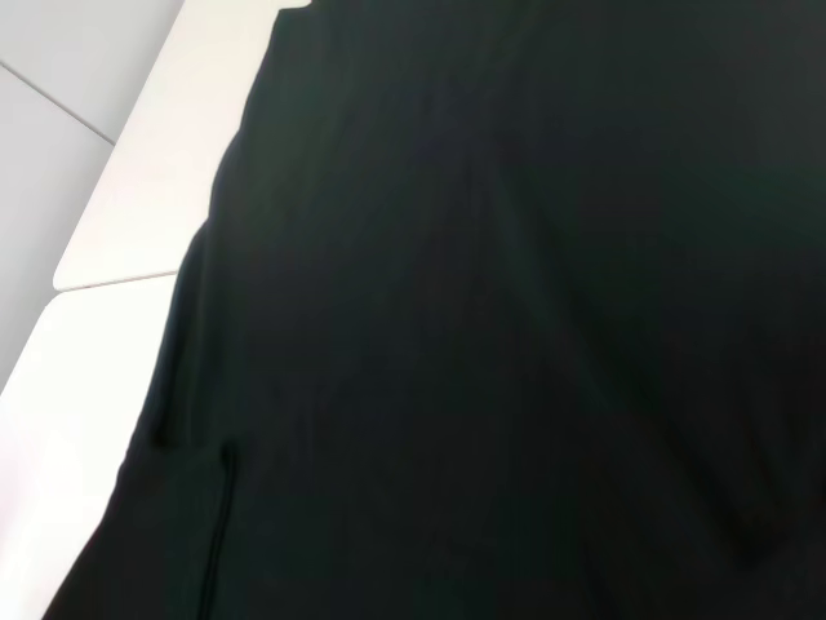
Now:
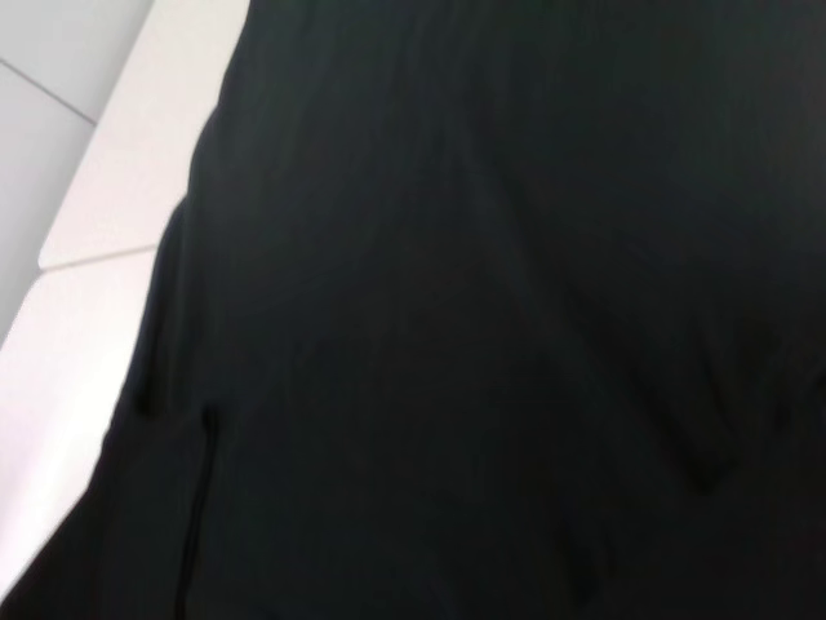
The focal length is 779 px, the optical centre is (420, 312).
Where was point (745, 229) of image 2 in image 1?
[792, 287]
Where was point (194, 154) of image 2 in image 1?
[214, 181]
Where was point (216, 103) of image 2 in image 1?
[237, 130]
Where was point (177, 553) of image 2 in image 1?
[195, 594]
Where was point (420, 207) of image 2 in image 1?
[449, 246]
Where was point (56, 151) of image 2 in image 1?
[73, 170]
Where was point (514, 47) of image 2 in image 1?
[546, 87]
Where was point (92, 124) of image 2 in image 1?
[109, 143]
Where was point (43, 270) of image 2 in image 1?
[58, 291]
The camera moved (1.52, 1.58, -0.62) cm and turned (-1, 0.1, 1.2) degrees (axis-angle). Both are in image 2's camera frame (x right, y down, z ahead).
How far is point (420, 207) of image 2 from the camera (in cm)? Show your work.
In image 1: (449, 246)
Lens distortion: small
Corrected for the turn = (449, 246) rotated by (1, -0.1, -1.2) degrees = (446, 232)
Shift in x = 446 - 420 = 26 px
Pixels from centre = 446 - 420 = 26 px
Depth = (focal length × move right - pixels from centre × move ahead) / shift = (779 × 1.52 - 26 × (-0.62)) / 26 = (1184.08 - (-16.12)) / 26 = 1200.2 / 26 = 46.2 cm
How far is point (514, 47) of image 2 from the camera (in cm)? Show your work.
In image 1: (546, 87)
Lens distortion: small
Corrected for the turn = (546, 87) rotated by (1, -0.1, -1.2) degrees = (540, 70)
Shift in x = 540 - 514 = 26 px
Pixels from centre = 540 - 420 = 120 px
Depth = (focal length × move right - pixels from centre × move ahead) / shift = (779 × 1.52 - 120 × (-0.62)) / 26 = (1184.08 - (-74.4)) / 26 = 1258.48 / 26 = 48.4 cm
